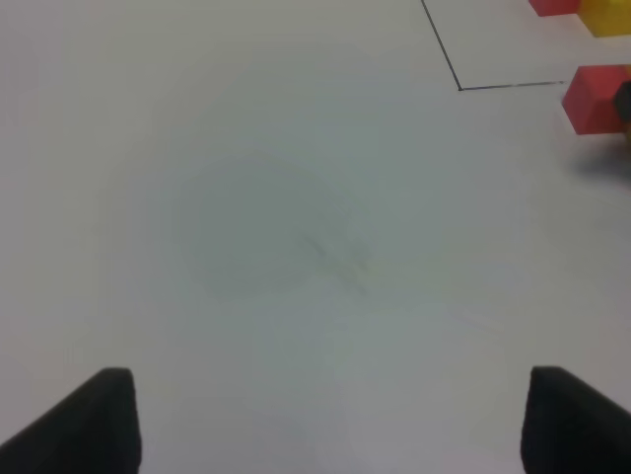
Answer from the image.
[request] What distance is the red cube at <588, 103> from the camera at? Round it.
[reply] Around 48 cm.
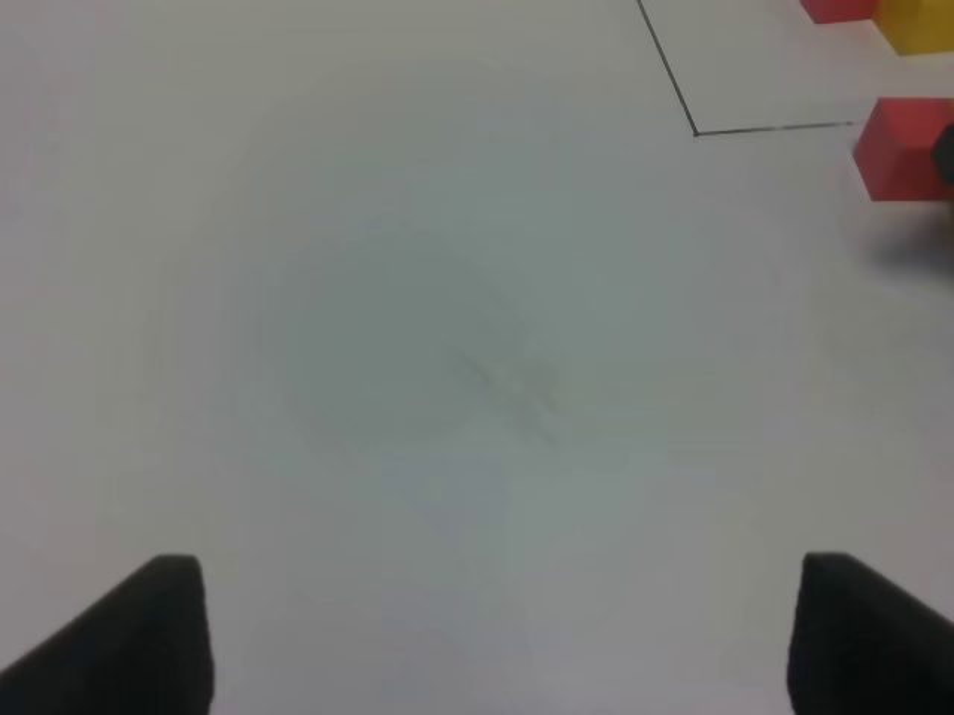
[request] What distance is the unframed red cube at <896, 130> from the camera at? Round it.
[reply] Around 48 cm.
